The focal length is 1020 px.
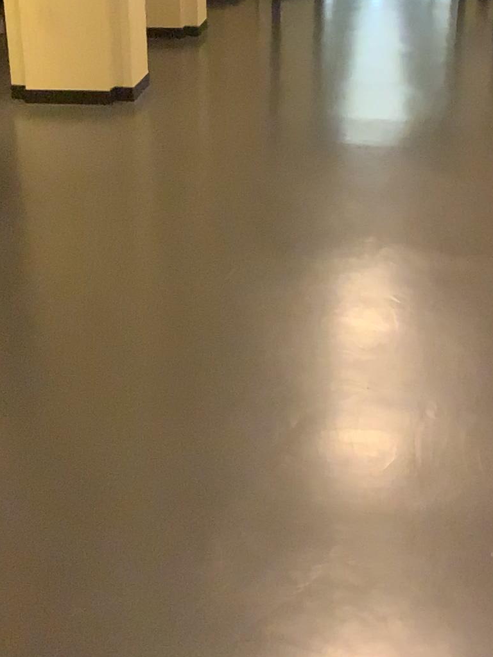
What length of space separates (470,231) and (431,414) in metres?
1.54

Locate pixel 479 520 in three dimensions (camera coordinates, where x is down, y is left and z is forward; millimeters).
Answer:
(439, -534, 2386)

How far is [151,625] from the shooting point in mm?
2057

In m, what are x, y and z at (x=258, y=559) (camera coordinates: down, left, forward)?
(0.50, -0.02, 2.26)

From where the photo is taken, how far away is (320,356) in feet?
10.3

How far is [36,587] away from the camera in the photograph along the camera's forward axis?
7.07ft

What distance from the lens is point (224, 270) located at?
12.4 feet

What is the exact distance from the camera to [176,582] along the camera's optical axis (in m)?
2.18

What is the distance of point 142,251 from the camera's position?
395cm

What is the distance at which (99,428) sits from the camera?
108 inches

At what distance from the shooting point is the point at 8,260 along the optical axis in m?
3.85

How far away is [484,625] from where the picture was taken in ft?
6.78

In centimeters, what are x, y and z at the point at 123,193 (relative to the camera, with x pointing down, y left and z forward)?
(-62, 56, 460)
